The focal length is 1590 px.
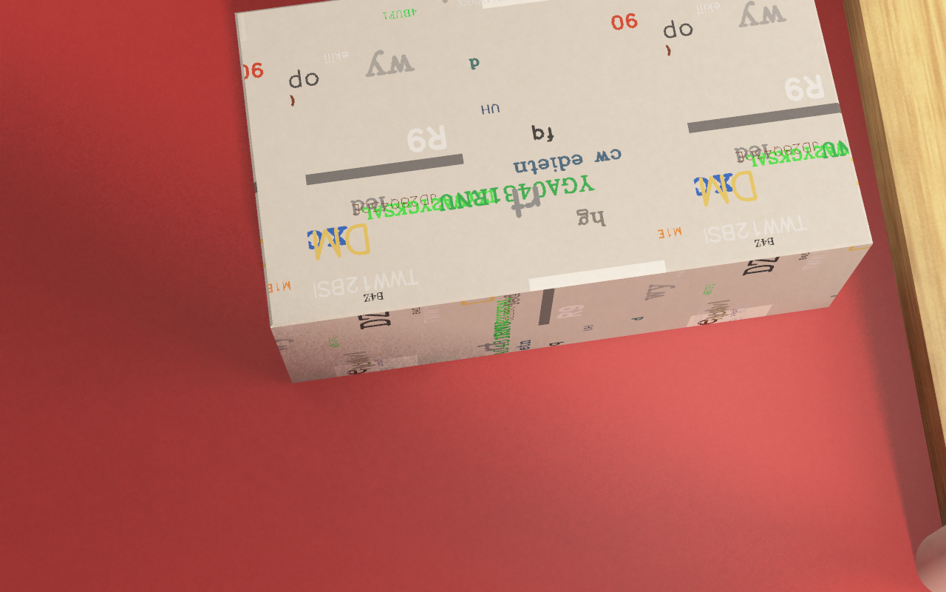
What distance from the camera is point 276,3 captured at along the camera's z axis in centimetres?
53.4

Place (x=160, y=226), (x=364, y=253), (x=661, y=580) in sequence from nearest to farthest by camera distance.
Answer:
(x=364, y=253)
(x=661, y=580)
(x=160, y=226)

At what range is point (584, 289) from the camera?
44.6 cm

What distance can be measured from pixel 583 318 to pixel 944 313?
0.110 meters

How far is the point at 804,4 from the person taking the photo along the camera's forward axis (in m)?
0.468

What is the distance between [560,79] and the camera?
1.509 ft

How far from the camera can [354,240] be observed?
44.4 cm

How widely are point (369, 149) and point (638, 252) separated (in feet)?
0.267

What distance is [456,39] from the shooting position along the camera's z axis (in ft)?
1.522

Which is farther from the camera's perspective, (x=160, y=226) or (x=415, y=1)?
(x=160, y=226)

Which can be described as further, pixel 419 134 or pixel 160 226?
pixel 160 226

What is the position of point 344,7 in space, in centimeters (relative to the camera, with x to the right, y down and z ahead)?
(-3.8, -8.5, 46.7)

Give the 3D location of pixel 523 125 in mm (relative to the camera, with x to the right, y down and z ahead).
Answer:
(14, -49, 456)

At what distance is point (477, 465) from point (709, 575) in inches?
3.01

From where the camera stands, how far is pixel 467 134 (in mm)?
455

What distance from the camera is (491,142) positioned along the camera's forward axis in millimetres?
454

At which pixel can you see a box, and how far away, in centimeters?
(539,173), 45.1 centimeters

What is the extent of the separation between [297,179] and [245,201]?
66 millimetres
